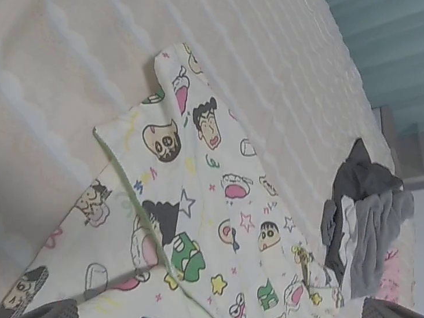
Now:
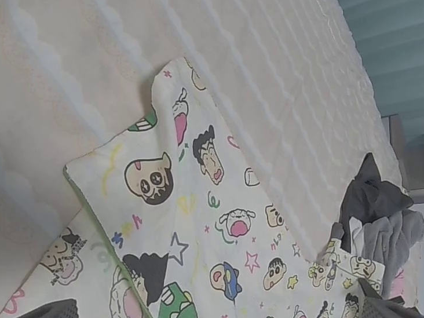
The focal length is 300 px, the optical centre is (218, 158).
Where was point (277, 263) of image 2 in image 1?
[270, 227]
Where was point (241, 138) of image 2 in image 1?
[237, 114]
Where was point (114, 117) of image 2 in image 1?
[131, 92]
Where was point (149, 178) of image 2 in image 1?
[161, 141]
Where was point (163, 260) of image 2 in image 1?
[174, 209]
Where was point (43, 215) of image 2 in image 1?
[77, 167]
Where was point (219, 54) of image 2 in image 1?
[215, 44]
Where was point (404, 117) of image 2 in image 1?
[394, 108]
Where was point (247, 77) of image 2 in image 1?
[239, 64]
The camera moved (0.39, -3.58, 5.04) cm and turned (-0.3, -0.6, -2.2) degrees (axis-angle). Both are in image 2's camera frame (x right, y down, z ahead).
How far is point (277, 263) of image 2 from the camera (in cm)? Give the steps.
Match in image 1: (270, 227)
Lens distortion: too large to triangulate
Estimated depth ~ 38.5 cm
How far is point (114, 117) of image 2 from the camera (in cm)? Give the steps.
Match in image 1: (131, 92)
Lens distortion: small
Without the rotation = (131, 92) rotated by (0.3, 0.6, 2.2) degrees = (137, 87)
Shift in y = 87 - 117 = -30 px
Pixels from centre = 87 - 158 = -71 px
Depth = (focal length * move down - pixels from centre * move ahead) / shift = (300 * (-3.58) - (-71) * 5.04) / (-30) = (-1074 - (-357.84)) / (-30) = -716.16 / (-30) = 23.9 cm
